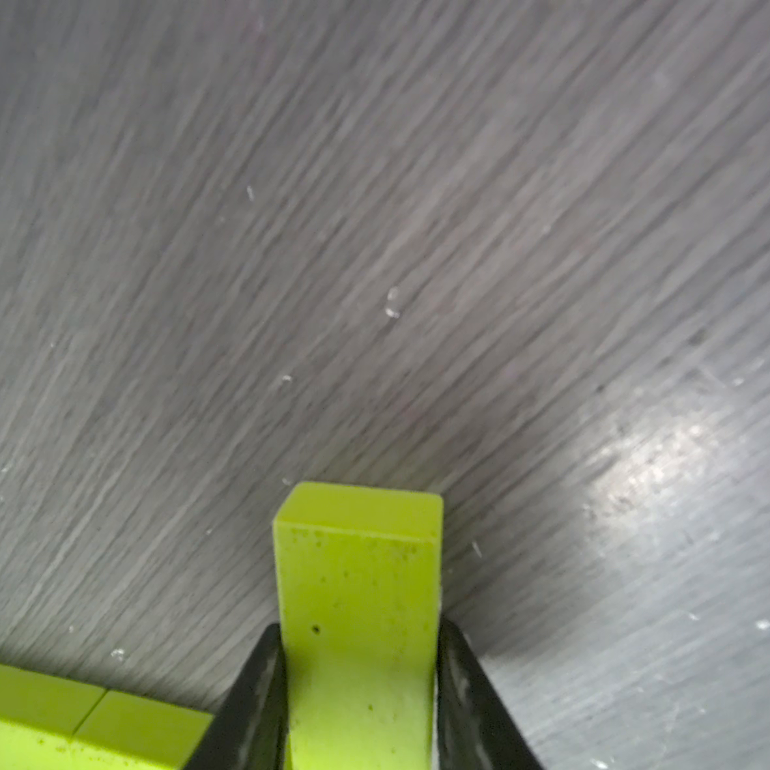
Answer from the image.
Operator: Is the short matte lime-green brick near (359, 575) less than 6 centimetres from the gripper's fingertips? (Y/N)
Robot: Y
